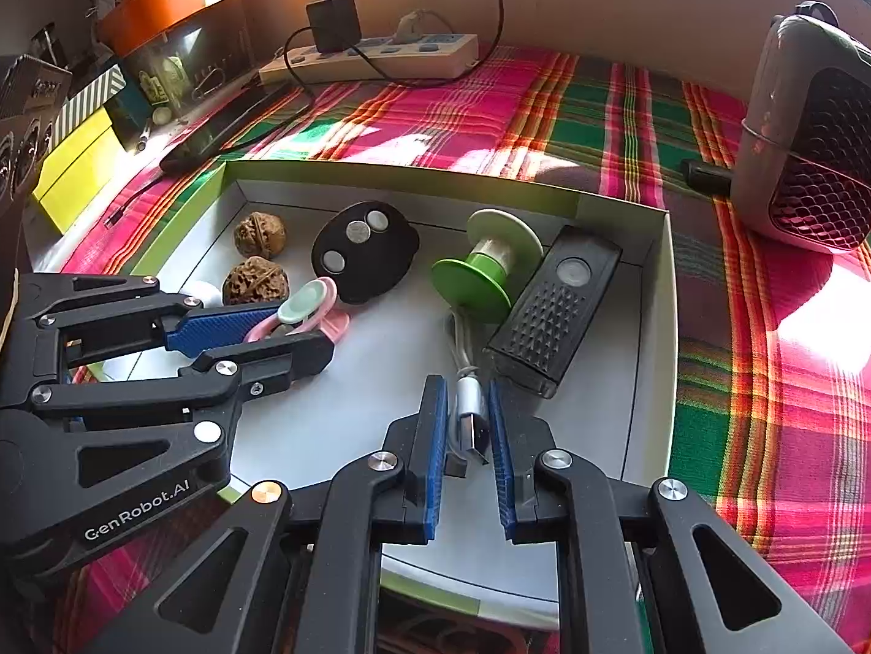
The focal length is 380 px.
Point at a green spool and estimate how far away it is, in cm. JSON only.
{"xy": [504, 256], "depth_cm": 13.8}
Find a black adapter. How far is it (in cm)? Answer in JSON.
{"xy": [334, 20], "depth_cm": 30.1}
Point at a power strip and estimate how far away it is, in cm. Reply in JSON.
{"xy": [443, 56], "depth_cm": 28.5}
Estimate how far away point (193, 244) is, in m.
0.178
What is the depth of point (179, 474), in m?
0.060
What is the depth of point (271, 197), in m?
0.201
